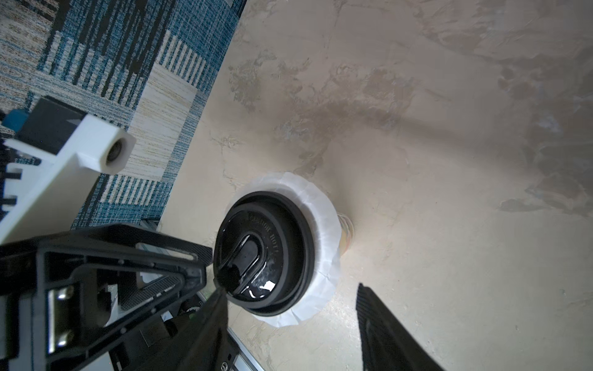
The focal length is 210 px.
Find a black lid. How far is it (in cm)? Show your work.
Pixel: (254, 244)
Endpoints: (214, 252), (314, 255)
Apparent size = sqrt((314 - 214)**2 + (255 - 252)**2) = 100 px
Real size ~ 7.9 cm
Distance = focal length * real size / apparent size = 210 * 7.9 / 100 = 16.6 cm
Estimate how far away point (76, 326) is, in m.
0.110
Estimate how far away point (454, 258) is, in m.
0.249
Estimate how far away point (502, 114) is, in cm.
24.7
